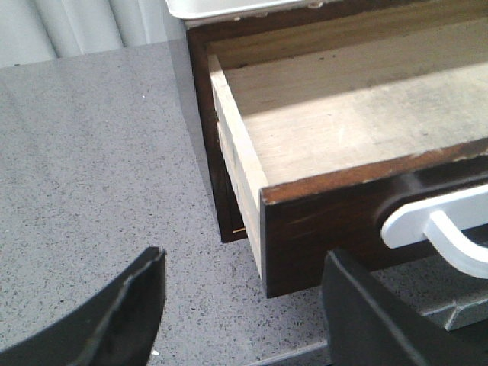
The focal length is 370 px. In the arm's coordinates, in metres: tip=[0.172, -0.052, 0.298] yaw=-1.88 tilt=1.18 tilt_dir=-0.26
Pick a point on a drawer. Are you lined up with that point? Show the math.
Drawer: at (319, 229)
Where the gripper would land if it went straight down: below the picture
Error right in the picture ≈ 0.032 m
Error up in the picture ≈ 0.043 m
Picture right, in the arm's axes = (cos(yaw), sin(yaw)) = (cos(-1.88), sin(-1.88)) = (-0.304, -0.953)
Picture up, in the arm's axes = (-sin(yaw), cos(yaw)) = (0.953, -0.304)
Move = error right × picture right + error up × picture up = 0.032 × (-0.304, -0.953) + 0.043 × (0.953, -0.304) = (0.031, -0.044) m
New position = tip + move = (0.172, -0.052) + (0.031, -0.044) = (0.203, -0.096) m
Distance to move = √(0.031² + (-0.044)²) = 0.054 m
Lined up (within 0.02 m)? 0.054 ≥ 0.02, so no
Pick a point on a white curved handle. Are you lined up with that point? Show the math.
White curved handle: at (442, 229)
Where the gripper would land if it went straight down: below the picture
Error right in the picture ≈ 0.085 m
Error up in the picture ≈ 0.042 m
Picture right, in the arm's axes = (cos(yaw), sin(yaw)) = (cos(-1.88), sin(-1.88)) = (-0.304, -0.953)
Picture up, in the arm's axes = (-sin(yaw), cos(yaw)) = (0.953, -0.304)
Move = error right × picture right + error up × picture up = 0.085 × (-0.304, -0.953) + 0.042 × (0.953, -0.304) = (0.014, -0.094) m
New position = tip + move = (0.172, -0.052) + (0.014, -0.094) = (0.186, -0.146) m
Distance to move = √(0.014² + (-0.094)²) = 0.095 m
Lined up (within 0.02 m)? 0.095 ≥ 0.02, so no
